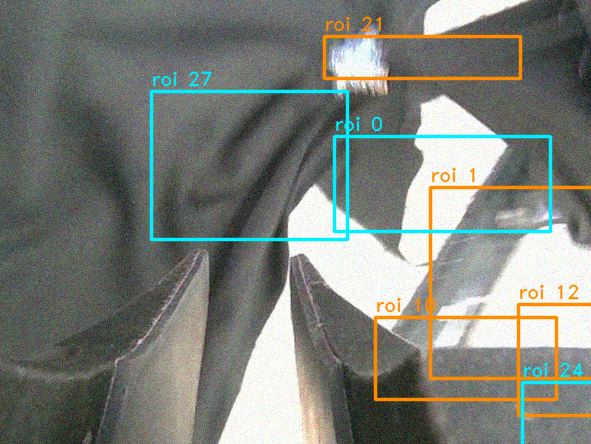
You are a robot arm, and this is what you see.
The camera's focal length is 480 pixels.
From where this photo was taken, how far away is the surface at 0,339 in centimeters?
17.0 centimetres
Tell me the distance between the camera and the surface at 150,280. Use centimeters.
21.8 centimetres
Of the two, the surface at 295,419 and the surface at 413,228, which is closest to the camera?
the surface at 295,419
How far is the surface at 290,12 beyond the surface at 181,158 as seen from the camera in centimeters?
3.6 centimetres
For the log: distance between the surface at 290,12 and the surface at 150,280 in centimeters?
15.9 centimetres
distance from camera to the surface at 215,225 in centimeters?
24.2 centimetres
